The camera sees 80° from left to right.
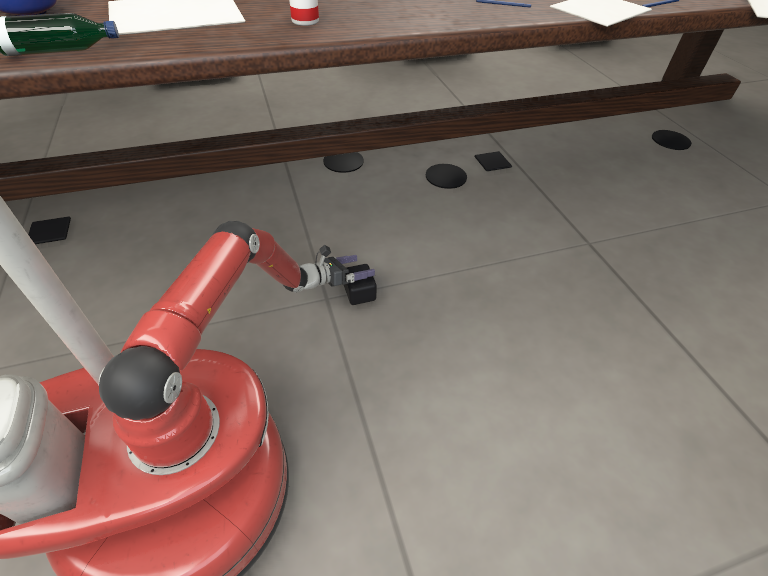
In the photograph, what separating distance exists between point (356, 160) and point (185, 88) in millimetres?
1185

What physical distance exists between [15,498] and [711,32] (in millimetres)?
3338

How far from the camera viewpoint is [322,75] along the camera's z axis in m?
2.65

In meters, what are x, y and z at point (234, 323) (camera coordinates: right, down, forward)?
(-0.462, 0.110, 1.414)

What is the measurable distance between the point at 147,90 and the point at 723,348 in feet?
9.29

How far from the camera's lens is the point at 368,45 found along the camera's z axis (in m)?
1.06

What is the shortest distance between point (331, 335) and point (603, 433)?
0.80 m

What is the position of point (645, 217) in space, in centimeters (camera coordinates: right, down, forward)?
(104.7, -28.2, 183.1)

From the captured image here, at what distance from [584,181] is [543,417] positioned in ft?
3.94

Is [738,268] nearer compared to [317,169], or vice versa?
[738,268]

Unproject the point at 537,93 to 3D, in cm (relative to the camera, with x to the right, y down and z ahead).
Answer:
(86.2, -109.2, 256.9)

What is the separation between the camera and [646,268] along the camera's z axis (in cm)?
163.2

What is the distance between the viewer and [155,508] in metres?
0.79

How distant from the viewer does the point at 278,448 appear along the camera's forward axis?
1009 mm

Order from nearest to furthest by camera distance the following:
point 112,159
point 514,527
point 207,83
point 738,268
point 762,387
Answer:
1. point 514,527
2. point 762,387
3. point 112,159
4. point 738,268
5. point 207,83

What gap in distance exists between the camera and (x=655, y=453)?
116.9 cm

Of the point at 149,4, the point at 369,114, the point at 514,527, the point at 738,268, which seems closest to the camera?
the point at 514,527

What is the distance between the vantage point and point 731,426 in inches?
48.27

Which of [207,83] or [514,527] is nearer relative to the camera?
[514,527]

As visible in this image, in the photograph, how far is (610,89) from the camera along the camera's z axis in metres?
2.01

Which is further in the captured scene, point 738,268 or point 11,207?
point 11,207

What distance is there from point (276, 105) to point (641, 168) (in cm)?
180.3

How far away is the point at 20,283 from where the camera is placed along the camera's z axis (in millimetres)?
695
